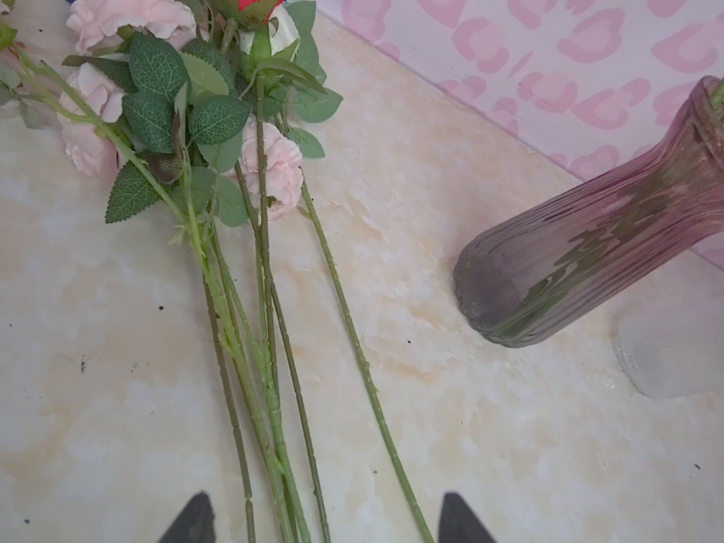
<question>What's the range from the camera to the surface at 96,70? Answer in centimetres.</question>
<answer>24.7 cm</answer>
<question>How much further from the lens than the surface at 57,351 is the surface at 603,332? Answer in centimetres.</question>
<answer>27.6 cm</answer>
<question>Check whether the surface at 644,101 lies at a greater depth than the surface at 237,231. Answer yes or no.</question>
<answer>Yes</answer>
